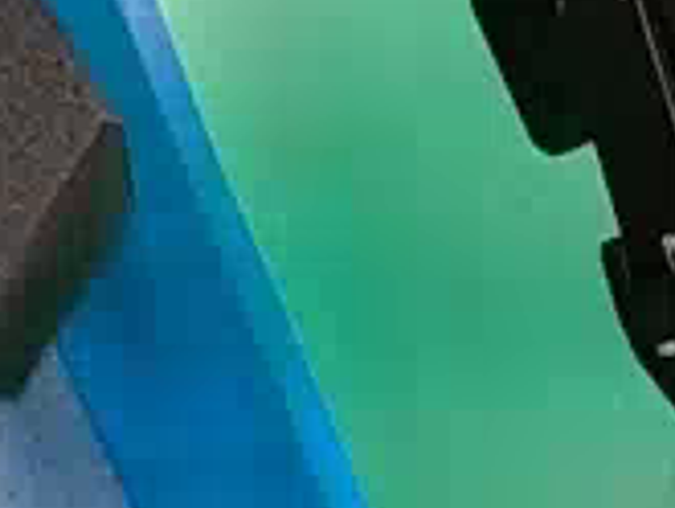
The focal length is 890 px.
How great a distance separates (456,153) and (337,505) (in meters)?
0.412

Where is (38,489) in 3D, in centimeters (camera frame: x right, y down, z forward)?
(-10.6, 8.3, 30.4)

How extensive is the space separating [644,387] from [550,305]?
0.213 metres

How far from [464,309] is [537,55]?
434mm

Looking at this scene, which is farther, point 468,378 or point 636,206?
point 468,378

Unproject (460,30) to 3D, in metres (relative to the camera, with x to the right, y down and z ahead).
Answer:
(0.097, -0.177, 0.724)

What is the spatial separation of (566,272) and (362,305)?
326mm

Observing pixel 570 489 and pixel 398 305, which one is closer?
pixel 398 305

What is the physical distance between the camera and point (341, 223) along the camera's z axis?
0.521m

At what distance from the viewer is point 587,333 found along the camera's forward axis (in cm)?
79.7

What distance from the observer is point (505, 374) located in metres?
0.650

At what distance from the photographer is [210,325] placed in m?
0.292

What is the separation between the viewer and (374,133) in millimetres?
576

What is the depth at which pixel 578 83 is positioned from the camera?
0.180 meters

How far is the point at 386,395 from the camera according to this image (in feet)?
1.711

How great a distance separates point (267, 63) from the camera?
49.9cm

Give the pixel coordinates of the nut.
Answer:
[30,124]

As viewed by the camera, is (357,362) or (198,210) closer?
(198,210)
